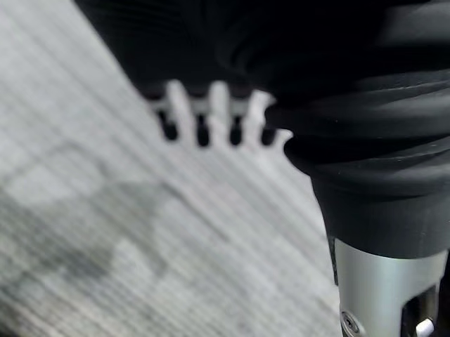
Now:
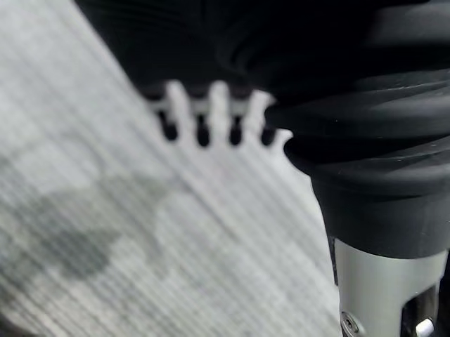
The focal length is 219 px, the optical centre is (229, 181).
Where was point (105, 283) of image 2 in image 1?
[103, 292]
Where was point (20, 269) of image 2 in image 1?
[22, 288]
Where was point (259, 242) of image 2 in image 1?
[247, 239]
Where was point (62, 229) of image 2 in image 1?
[58, 247]
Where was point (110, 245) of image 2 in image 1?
[105, 257]
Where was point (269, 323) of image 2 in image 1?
[261, 313]
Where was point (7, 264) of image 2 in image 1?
[9, 283]
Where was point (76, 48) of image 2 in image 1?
[54, 68]
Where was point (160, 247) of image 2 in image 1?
[153, 253]
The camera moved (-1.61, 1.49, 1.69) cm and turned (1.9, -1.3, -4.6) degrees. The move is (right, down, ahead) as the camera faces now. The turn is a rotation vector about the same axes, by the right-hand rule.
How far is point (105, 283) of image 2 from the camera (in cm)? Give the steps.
Same point in image 1: (103, 292)
Lens distortion: small
Without the rotation = (103, 292) rotated by (-1.9, 1.3, 4.6) degrees = (99, 289)
Parallax in x = 99 - 105 = -6 px, too small to triangulate
Depth by eye ≈ 22.6 cm
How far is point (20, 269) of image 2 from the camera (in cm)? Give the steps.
Same point in image 1: (22, 288)
Lens distortion: small
Without the rotation = (22, 288) rotated by (-1.9, 1.3, 4.6) degrees = (20, 278)
Parallax in y = 278 - 269 = 9 px, too small to triangulate
Depth by eye ≈ 19.8 cm
